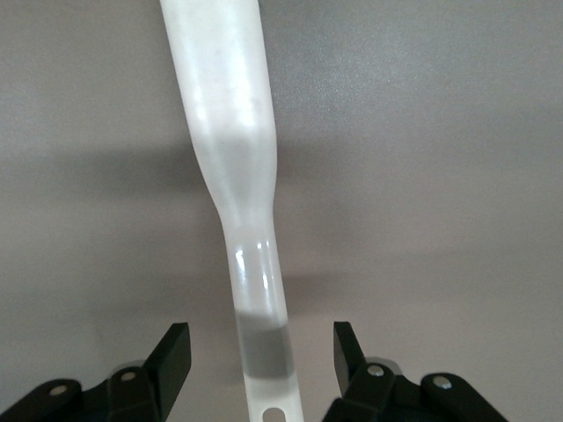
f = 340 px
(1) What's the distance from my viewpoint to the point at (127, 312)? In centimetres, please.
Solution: 21.9 centimetres.
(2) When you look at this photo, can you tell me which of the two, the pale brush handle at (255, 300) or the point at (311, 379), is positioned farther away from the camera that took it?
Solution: The point at (311, 379).
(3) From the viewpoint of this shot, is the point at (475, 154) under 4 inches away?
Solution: No.
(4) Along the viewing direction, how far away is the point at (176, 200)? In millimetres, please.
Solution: 199 millimetres.
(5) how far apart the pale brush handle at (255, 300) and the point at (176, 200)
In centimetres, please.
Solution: 8.3 centimetres.
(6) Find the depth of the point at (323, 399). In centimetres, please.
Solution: 23.7 centimetres.
